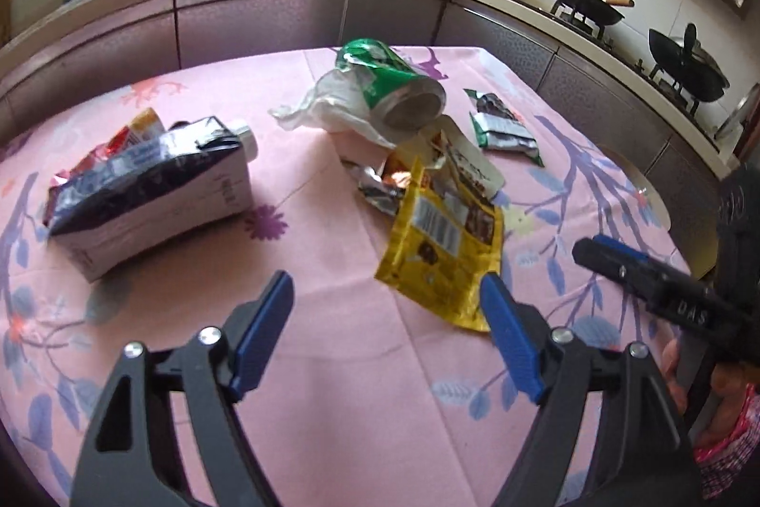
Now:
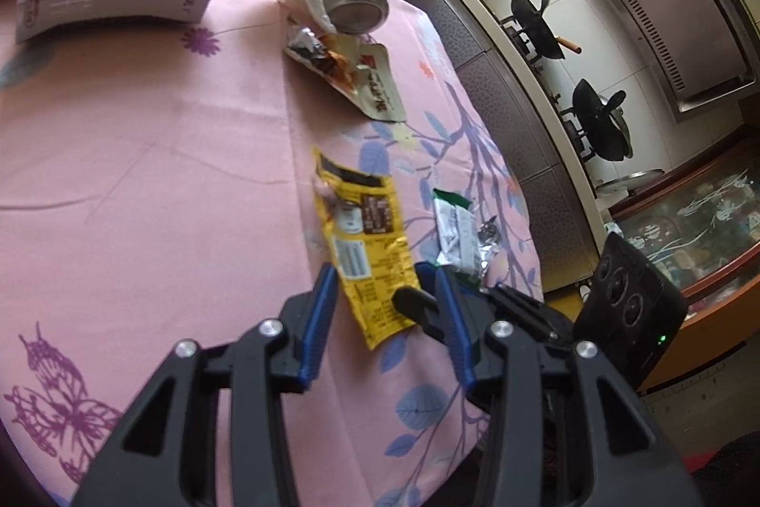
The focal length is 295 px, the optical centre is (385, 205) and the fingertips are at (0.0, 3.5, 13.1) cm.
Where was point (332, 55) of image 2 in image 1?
[405, 182]
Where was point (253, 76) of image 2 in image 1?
[332, 241]
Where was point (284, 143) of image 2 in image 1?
[388, 306]
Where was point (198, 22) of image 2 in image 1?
[253, 205]
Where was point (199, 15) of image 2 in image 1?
[249, 200]
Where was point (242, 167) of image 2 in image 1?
[352, 349]
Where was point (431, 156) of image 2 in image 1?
[552, 225]
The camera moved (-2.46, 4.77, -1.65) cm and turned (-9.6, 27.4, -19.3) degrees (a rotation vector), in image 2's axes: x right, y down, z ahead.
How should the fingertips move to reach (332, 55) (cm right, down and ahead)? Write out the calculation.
In image 1: (405, 182)
Lens distortion: too large to triangulate
Depth by eye ~ 16.8 cm
Right of the camera ~ -3.4 cm
Down from the camera ~ -9.5 cm
Offset = (right, down, depth) - fingertips = (-3.4, -9.5, 16.8) - (0.0, 3.5, 13.1) = (-3.4, -13.0, 3.7) cm
Between the fingers? no
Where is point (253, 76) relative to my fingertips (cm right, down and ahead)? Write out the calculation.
In image 1: (332, 241)
Lens distortion: too large to triangulate
Depth by eye ~ 14.9 cm
Right of the camera ~ -7.8 cm
Down from the camera ~ -7.6 cm
Offset = (right, down, depth) - fingertips = (-7.8, -7.6, 14.9) - (0.0, 3.5, 13.1) = (-7.8, -11.1, 1.8) cm
Between the fingers? no
